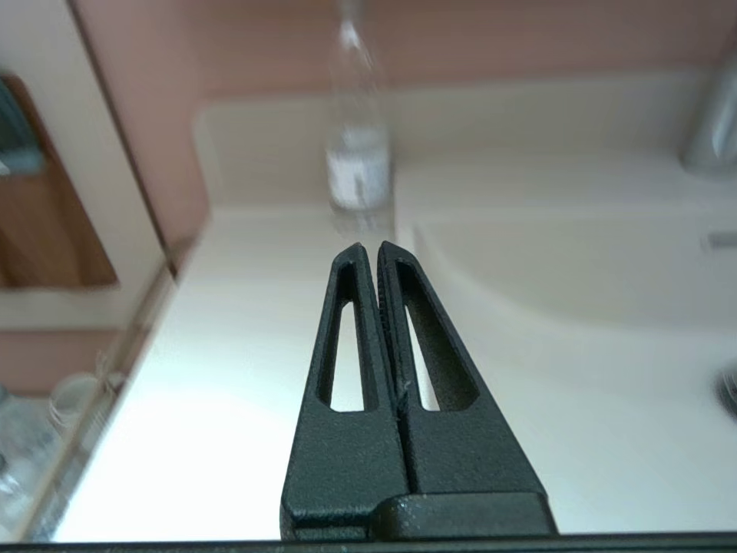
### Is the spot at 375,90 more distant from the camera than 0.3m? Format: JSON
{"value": true}

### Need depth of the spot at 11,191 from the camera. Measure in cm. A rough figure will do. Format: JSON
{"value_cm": 63}

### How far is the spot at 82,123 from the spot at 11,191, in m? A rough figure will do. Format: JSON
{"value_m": 0.15}

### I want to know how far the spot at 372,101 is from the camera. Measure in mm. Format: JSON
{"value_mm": 504}

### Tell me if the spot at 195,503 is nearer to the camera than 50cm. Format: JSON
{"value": true}

